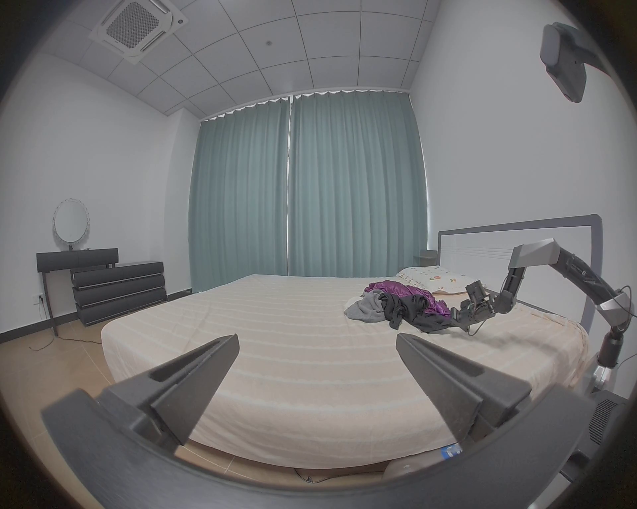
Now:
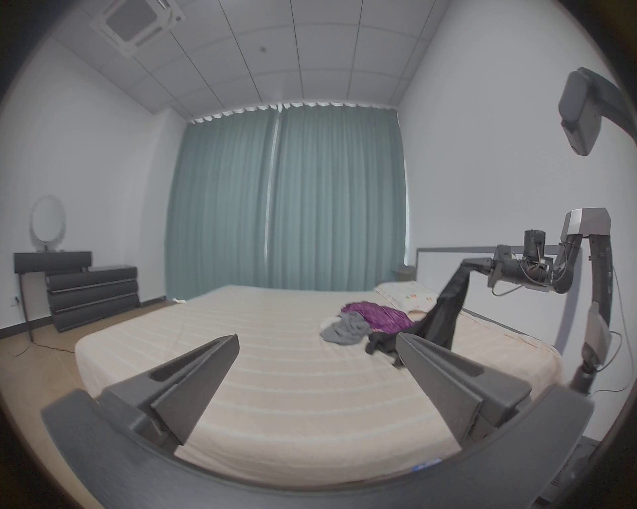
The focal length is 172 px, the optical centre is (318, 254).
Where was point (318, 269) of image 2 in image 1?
[339, 256]
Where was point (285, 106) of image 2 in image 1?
[296, 97]
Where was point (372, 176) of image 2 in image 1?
[389, 160]
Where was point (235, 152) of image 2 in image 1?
[251, 146]
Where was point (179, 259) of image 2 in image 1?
[203, 253]
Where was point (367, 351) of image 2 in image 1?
[393, 327]
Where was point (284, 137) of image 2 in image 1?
[299, 128]
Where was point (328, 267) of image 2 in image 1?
[350, 254]
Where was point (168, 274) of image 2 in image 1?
[193, 268]
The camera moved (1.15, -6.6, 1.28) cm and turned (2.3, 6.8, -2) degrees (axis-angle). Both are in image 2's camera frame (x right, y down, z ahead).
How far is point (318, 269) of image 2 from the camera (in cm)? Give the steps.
Same point in image 1: (339, 256)
Lens distortion: small
Without the rotation = (339, 256) rotated by (-2.3, -6.8, 2) degrees = (318, 263)
Parallax in y = 263 - 269 = -6 px, too small to triangulate
Estimated depth ≈ 198.0 cm
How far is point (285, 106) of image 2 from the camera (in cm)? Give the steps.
Same point in image 1: (296, 97)
Lens distortion: too large to triangulate
Estimated depth ≈ 195.4 cm
